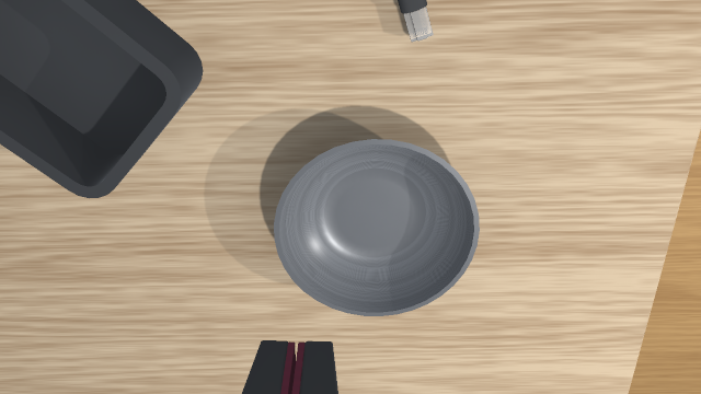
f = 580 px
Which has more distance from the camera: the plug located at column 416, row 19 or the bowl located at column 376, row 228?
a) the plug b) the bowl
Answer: b
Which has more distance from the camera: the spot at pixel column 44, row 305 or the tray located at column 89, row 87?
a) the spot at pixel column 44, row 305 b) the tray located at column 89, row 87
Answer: a
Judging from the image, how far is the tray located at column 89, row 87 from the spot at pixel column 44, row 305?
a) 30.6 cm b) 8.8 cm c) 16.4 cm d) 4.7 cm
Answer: c
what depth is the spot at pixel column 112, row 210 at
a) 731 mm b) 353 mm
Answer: b
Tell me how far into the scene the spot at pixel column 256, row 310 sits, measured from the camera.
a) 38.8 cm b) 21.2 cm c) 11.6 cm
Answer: a
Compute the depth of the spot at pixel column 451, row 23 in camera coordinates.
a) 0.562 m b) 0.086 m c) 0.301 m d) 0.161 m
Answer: c
